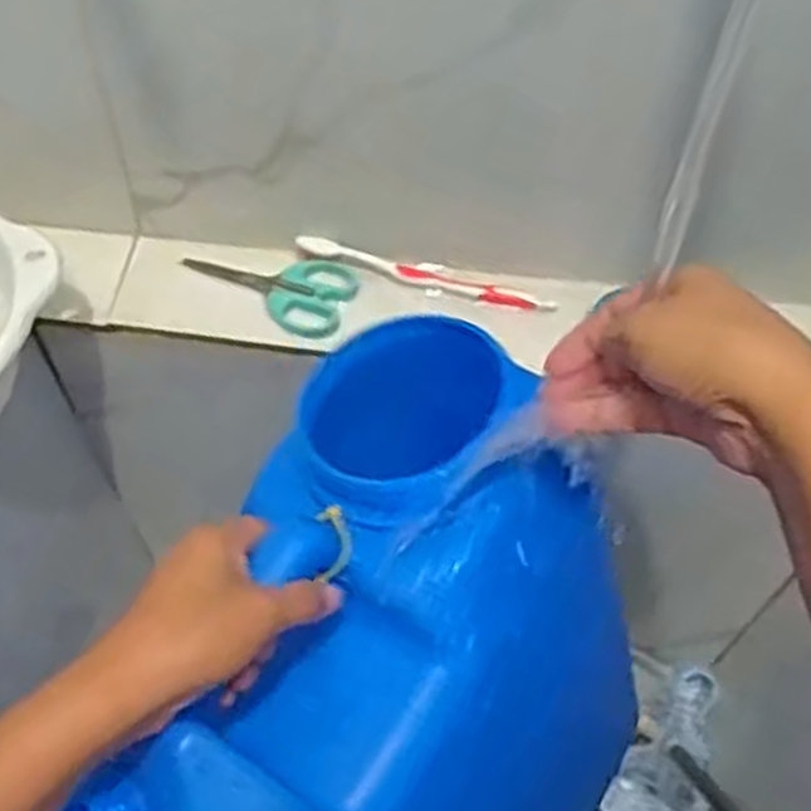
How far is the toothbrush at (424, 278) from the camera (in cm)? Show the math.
Edges: (294, 246), (556, 308)
True span across the line of sight: about 18.2 cm
Span in the image = sqrt((556 - 294)^2 + (308 - 246)^2) = 269 px
Focal length: about 980 px
Depth = focal length * true span / span in the image = 980 * 18.2 / 269 = 66.3 cm
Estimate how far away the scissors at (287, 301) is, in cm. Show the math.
Edges: (182, 264), (358, 293)
True span across the line of sight: about 12.3 cm
Span in the image = sqrt((358 - 182)^2 + (293 - 264)^2) = 178 px
Depth = focal length * true span / span in the image = 980 * 12.3 / 178 = 67.7 cm
